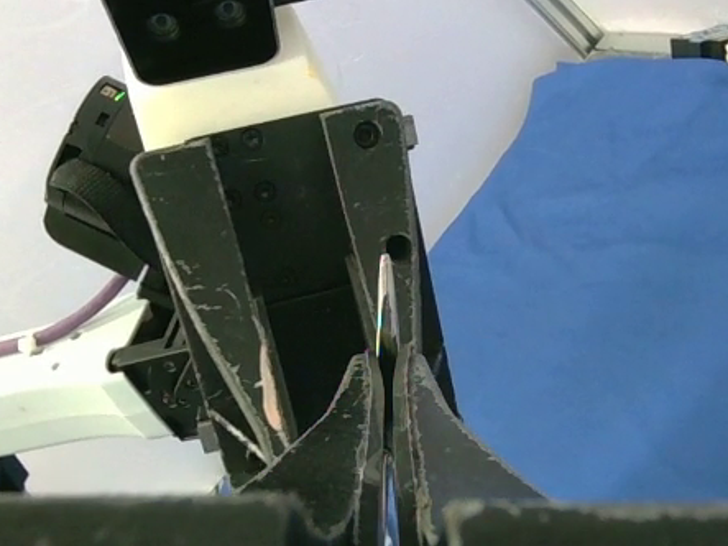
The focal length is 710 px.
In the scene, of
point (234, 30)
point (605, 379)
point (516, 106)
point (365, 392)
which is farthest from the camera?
point (516, 106)

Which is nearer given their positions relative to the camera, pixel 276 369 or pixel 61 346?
pixel 276 369

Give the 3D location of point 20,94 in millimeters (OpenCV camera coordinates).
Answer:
(-360, -187, 767)

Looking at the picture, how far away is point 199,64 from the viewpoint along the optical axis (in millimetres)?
204

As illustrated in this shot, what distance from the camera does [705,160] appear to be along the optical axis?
1.694 feet

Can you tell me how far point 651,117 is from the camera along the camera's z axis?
603 mm

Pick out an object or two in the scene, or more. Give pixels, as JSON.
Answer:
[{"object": "instrument", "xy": [385, 301]}]

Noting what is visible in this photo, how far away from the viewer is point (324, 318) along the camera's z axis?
0.688ft

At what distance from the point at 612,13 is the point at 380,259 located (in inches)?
26.95

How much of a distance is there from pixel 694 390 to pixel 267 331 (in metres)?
0.323

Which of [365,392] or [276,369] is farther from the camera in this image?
[276,369]

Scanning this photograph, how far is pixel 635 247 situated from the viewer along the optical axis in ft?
1.733

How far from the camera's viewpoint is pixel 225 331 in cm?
17.9

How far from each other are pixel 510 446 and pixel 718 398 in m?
0.163

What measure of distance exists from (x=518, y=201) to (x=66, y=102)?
19.25 inches

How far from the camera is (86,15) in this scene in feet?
2.468

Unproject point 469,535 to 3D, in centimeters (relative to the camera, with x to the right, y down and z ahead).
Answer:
(0.5, 1.3, 3.3)

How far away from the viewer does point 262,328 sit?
0.181 meters
